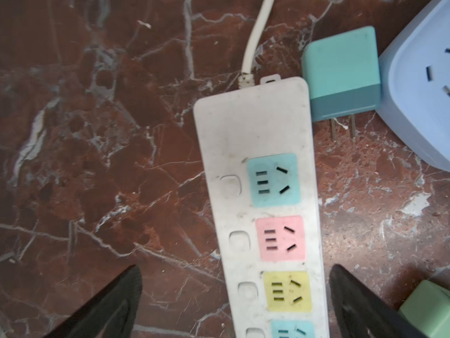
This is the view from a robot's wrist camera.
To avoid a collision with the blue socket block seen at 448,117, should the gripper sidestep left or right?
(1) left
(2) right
(1)
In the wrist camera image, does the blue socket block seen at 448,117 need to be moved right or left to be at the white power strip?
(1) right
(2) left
(2)
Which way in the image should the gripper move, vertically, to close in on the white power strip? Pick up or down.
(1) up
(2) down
(1)
